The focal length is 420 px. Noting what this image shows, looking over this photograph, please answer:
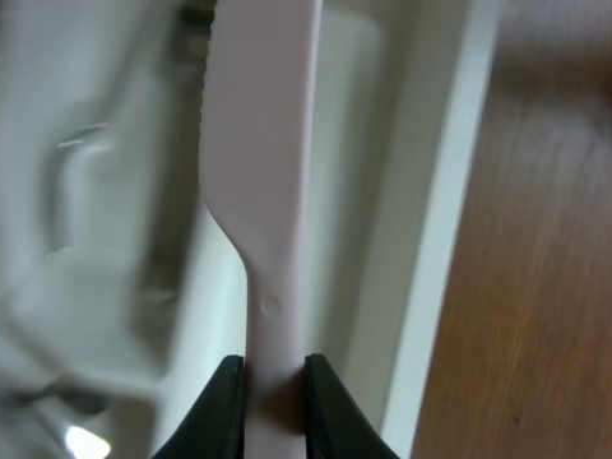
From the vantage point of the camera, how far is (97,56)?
0.21 m

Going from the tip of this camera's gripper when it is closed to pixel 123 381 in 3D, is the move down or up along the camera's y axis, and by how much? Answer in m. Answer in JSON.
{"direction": "down", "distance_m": 0.035}

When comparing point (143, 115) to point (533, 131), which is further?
point (533, 131)

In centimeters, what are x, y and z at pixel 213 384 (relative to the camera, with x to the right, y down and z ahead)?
(-1.7, 2.9, 7.6)

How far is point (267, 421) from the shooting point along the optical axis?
8.5 centimetres

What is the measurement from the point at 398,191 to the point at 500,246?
0.235ft

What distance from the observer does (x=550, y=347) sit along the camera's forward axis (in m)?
0.25

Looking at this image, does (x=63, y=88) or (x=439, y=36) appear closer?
(x=63, y=88)

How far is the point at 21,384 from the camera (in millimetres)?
217

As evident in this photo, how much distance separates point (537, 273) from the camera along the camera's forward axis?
9.91 inches

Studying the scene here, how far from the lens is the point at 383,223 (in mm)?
234

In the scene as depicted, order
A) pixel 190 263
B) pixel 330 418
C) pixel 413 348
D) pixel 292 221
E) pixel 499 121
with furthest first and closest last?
1. pixel 499 121
2. pixel 190 263
3. pixel 413 348
4. pixel 292 221
5. pixel 330 418

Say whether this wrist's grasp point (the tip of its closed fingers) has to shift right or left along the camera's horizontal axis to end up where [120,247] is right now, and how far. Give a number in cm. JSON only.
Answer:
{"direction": "left", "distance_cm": 9.4}

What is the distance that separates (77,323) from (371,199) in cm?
17.5

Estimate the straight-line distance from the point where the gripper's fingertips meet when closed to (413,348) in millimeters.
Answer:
122

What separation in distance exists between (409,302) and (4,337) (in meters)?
0.20

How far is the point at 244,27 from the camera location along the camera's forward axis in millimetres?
81

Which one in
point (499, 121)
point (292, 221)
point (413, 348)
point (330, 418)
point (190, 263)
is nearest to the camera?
point (330, 418)

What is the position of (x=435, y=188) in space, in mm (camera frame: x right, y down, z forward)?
(64, -21, 210)

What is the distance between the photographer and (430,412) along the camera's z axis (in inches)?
9.65

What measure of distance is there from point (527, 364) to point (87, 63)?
0.30m

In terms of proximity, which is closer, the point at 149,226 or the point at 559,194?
the point at 149,226

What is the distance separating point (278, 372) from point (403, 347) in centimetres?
12.7

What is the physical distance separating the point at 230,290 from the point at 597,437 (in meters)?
0.24

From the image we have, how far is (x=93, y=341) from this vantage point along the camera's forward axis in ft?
0.67

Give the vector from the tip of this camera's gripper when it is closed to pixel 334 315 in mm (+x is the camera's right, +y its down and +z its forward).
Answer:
(23, 14, 140)

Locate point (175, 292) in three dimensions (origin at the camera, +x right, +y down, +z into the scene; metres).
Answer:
(-0.071, 0.034, 0.221)
